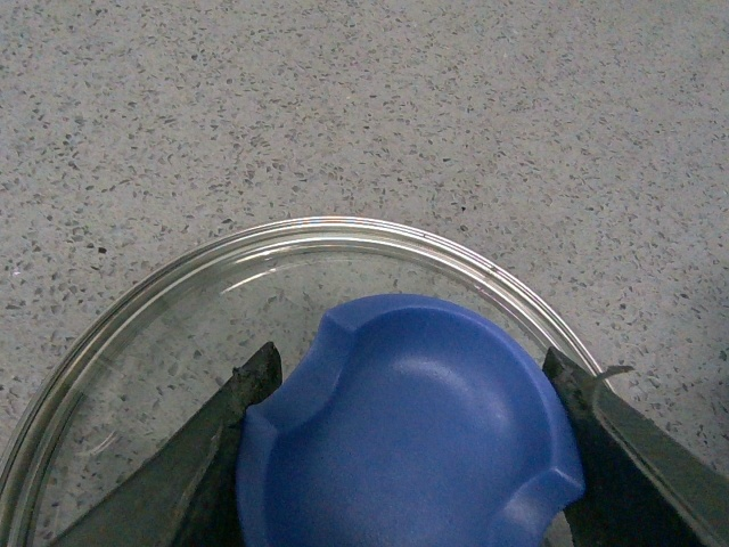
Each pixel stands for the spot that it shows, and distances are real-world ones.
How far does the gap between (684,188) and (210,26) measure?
22.5cm

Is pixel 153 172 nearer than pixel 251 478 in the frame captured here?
No

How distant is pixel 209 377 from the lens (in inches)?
5.13

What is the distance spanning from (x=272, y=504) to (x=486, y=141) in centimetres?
17.1

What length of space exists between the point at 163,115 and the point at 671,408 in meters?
0.208

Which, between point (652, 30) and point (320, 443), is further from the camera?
point (652, 30)

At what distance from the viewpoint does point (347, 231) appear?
15.4cm

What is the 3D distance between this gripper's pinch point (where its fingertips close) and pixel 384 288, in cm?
5.2

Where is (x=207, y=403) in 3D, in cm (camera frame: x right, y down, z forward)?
(-2.7, 2.1, 7.7)

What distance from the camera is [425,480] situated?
7.7cm

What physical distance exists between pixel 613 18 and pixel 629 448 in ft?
0.930

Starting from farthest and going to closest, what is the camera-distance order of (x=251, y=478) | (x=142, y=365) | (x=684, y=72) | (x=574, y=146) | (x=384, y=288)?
(x=684, y=72) > (x=574, y=146) > (x=384, y=288) > (x=142, y=365) > (x=251, y=478)

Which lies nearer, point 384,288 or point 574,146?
point 384,288

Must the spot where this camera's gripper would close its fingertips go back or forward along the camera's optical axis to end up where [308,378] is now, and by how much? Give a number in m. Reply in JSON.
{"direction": "back", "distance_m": 0.022}

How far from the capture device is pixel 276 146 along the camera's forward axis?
0.573ft

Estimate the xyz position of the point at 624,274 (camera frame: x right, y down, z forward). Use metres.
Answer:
(0.098, -0.002, 0.170)

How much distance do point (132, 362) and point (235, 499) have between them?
0.231 ft

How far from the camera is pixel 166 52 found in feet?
0.630

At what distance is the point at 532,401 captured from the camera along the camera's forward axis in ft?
0.262

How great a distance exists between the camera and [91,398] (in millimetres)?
120

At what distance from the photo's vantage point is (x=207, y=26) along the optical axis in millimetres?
204

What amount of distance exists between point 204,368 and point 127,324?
0.025 m

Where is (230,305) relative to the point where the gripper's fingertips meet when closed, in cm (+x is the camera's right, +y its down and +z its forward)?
(-5.1, -1.1, 3.7)

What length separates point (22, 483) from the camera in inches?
4.24

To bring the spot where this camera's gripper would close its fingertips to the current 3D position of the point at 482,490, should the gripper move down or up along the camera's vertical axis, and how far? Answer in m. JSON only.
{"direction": "down", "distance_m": 0.017}

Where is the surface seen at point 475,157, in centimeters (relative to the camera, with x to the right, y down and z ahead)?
(4.6, -5.1, 18.9)

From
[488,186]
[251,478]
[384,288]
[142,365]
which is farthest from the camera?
[488,186]
